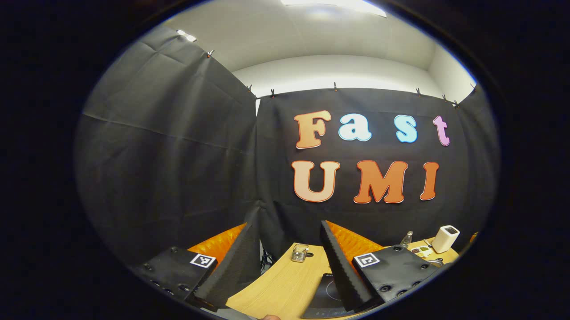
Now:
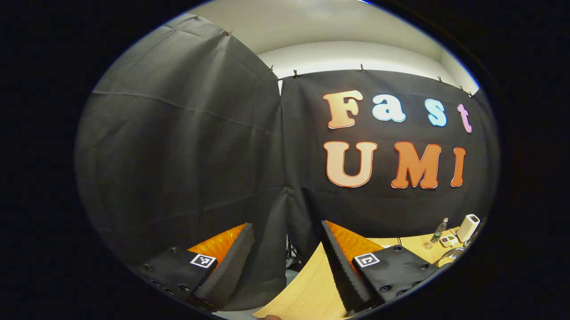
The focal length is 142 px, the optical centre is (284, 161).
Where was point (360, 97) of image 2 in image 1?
[329, 117]
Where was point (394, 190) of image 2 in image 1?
[357, 205]
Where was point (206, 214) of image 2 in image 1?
[186, 220]
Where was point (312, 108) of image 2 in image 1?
[284, 128]
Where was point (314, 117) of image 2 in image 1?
[285, 137]
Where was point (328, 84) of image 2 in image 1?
[300, 104]
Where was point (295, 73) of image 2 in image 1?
[272, 92]
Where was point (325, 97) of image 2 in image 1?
[296, 117]
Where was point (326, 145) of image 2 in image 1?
[293, 164]
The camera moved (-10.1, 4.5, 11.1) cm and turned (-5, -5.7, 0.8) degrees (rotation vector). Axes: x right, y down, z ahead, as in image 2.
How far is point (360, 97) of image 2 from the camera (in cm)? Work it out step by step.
Same point in image 1: (329, 117)
Lens distortion: too large to triangulate
Depth by eye ≈ 76.2 cm
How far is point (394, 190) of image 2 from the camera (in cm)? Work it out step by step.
Same point in image 1: (357, 205)
Lens distortion: too large to triangulate
Depth by eye ≈ 62.1 cm
